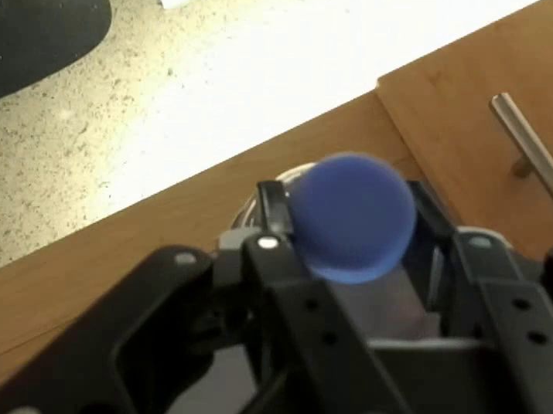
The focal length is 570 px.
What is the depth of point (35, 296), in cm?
35.6
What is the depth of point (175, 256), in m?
0.119
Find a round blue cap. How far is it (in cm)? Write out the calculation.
Location: (353, 212)
Opposite edges: (344, 153), (362, 281)
Size in pixels = √((362 − 344)² + (281 − 153)²) = 129 px
Physical size ≈ 3.5 cm
Distance from the camera = focal length × physical size ÷ size in pixels = 570 × 3.5 ÷ 129 = 15.5 cm
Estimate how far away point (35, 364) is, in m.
0.089
